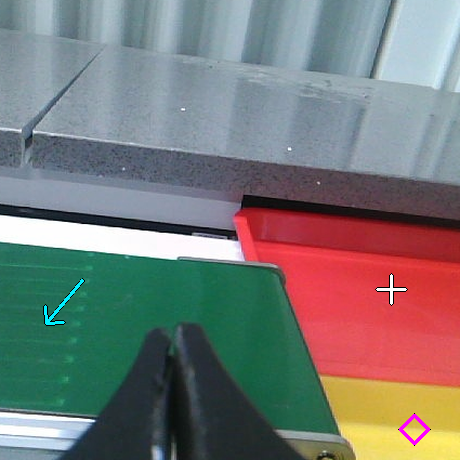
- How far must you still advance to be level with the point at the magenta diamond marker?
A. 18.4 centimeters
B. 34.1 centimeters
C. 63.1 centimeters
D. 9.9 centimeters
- A
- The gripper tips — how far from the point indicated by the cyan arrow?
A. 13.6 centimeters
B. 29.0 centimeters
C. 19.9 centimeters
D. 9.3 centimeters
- C
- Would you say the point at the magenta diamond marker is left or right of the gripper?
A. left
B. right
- B
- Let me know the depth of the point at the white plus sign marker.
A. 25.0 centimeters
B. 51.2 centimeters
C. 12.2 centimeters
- B
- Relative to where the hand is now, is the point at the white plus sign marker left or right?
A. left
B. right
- B
